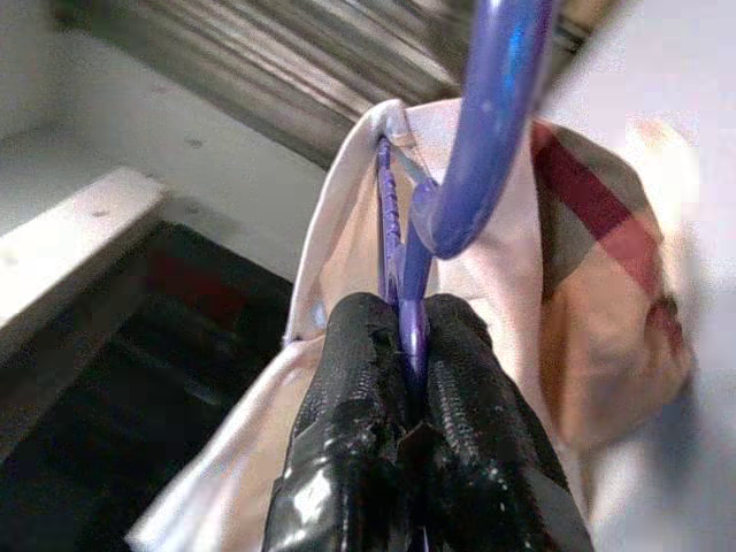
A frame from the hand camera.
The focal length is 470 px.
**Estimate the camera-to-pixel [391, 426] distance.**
~2.4 inches

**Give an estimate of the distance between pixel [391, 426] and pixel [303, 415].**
~0.5 inches

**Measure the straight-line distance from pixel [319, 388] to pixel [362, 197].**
~5.1 inches

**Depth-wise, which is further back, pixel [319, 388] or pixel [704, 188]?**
pixel [704, 188]

